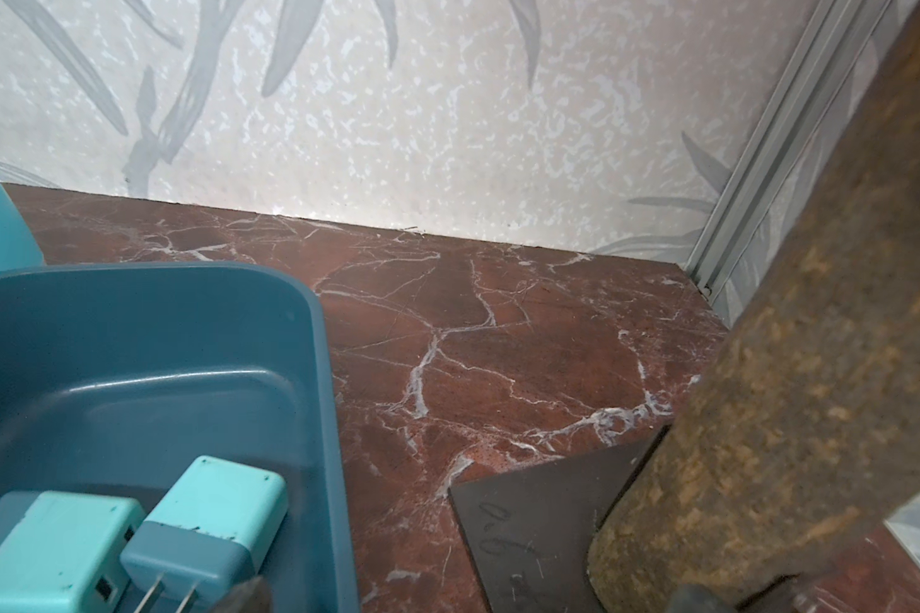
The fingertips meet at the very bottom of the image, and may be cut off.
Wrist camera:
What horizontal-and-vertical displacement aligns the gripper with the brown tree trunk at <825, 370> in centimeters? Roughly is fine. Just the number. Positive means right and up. 8, 4
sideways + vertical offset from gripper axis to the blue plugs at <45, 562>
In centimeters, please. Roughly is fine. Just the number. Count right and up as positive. -14, -3
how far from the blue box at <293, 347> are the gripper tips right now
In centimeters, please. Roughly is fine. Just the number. 18
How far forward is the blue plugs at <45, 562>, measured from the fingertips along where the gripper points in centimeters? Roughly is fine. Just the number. 4
